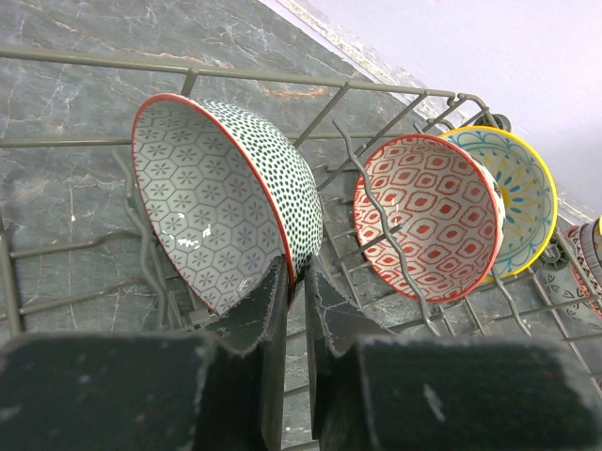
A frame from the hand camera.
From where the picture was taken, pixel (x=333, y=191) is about 0.32m away.
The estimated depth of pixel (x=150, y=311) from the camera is 0.21m.
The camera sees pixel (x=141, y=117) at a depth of 0.16m.
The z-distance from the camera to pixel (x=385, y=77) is 0.42m.
